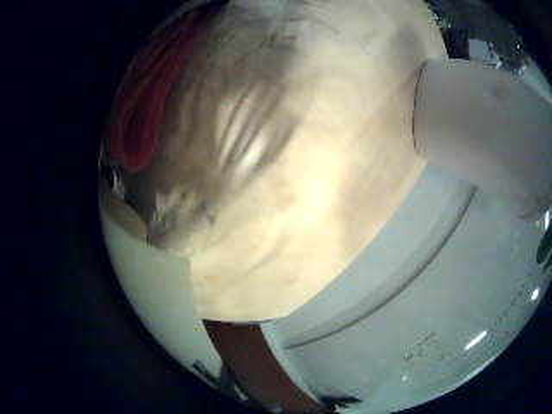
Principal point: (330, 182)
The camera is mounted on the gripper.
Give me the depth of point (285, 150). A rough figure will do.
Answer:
8cm
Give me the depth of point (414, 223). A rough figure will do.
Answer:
55cm
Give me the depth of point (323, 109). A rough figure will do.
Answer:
8cm
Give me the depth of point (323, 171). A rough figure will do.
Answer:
10cm
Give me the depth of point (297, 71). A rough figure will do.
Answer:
6cm
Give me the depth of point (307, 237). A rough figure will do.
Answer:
13cm
